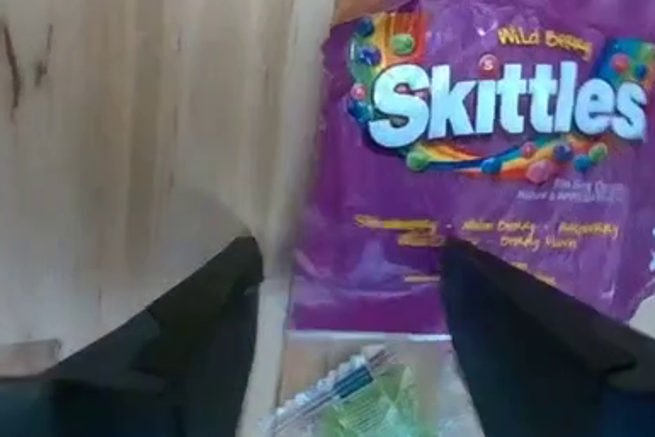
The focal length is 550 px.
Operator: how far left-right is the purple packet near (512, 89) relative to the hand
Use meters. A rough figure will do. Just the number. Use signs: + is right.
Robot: +0.03
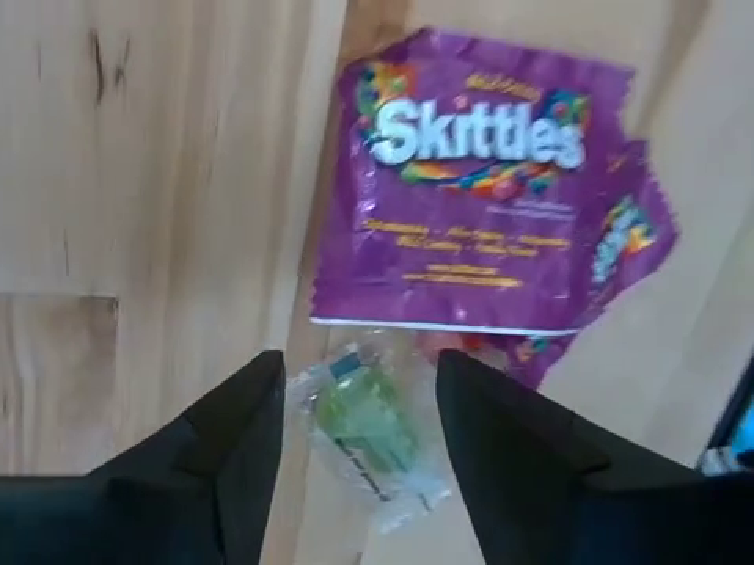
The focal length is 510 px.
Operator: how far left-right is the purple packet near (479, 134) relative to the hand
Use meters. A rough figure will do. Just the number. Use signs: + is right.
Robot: +0.03
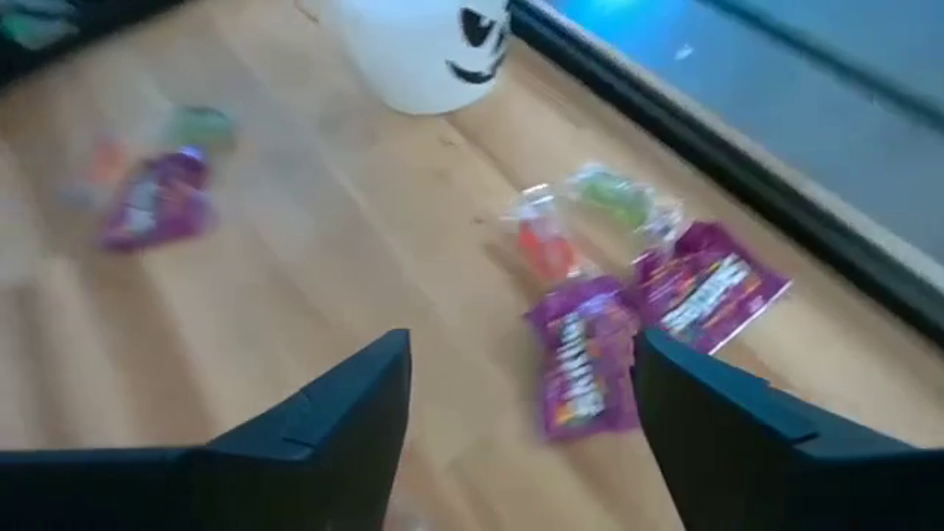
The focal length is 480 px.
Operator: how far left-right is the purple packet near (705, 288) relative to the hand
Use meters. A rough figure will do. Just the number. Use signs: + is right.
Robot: +0.11
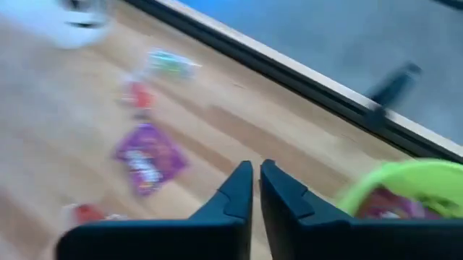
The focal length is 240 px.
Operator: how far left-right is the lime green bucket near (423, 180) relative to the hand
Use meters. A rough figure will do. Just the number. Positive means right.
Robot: +0.14
